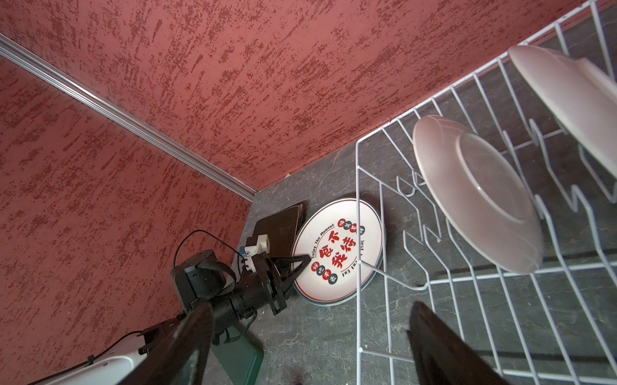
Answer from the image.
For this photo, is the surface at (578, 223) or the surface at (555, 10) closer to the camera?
the surface at (578, 223)
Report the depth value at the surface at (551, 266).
24.4 centimetres
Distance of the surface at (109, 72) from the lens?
58.7 centimetres
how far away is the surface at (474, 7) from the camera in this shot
36.0 centimetres
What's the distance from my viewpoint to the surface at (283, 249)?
56.0 centimetres
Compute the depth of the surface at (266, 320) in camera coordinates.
53.2 centimetres
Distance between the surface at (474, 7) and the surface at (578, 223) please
32.9 centimetres
